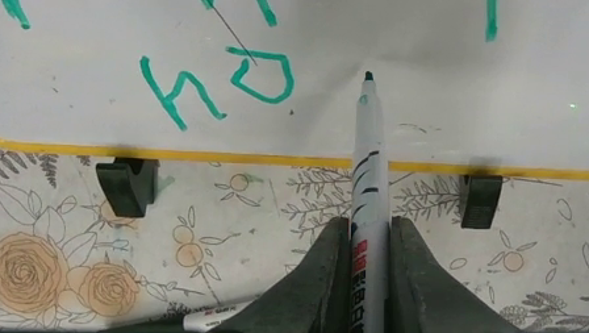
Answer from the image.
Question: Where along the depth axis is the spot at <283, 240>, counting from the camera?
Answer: Somewhere near 27.0 centimeters.

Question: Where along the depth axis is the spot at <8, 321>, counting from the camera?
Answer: Somewhere near 29.4 centimeters.

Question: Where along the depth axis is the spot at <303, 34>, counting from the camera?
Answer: Somewhere near 18.6 centimeters.

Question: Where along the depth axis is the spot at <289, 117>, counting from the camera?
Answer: Somewhere near 22.0 centimeters.

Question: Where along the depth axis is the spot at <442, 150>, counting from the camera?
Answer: Somewhere near 22.5 centimeters.

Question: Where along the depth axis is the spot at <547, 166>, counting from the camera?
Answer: Somewhere near 22.6 centimeters.

